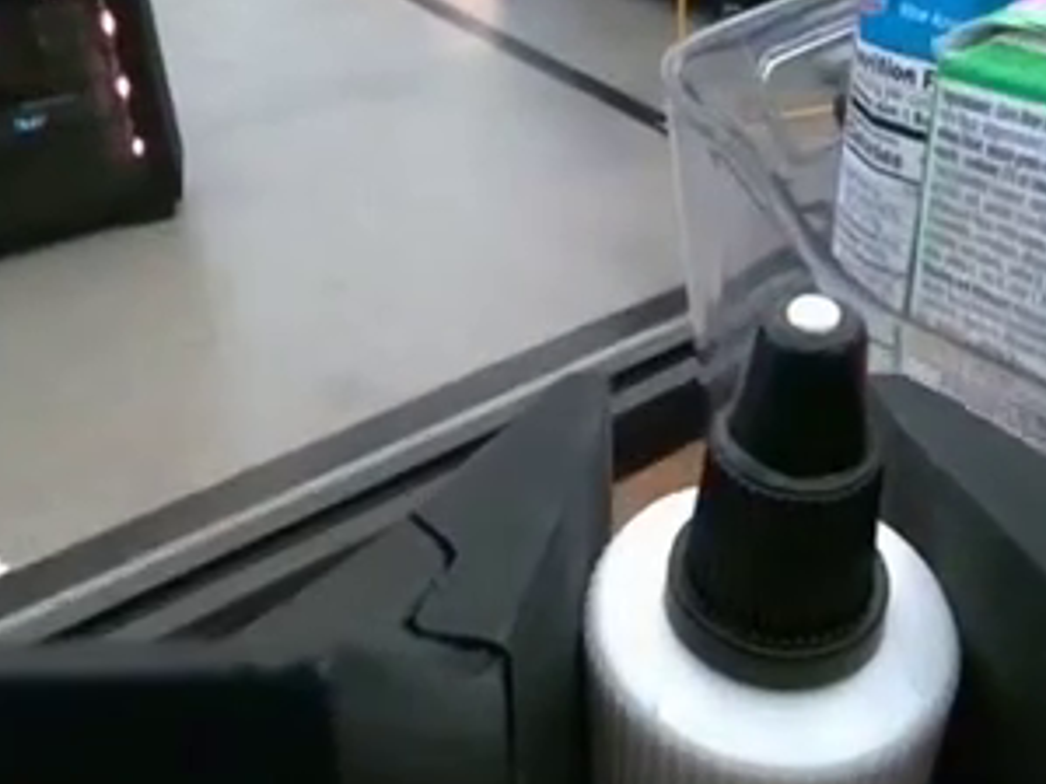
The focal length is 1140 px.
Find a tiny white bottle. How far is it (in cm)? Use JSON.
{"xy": [764, 610], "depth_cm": 7.1}
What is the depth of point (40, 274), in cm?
196.6
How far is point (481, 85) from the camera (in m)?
2.712
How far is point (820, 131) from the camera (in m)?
0.240
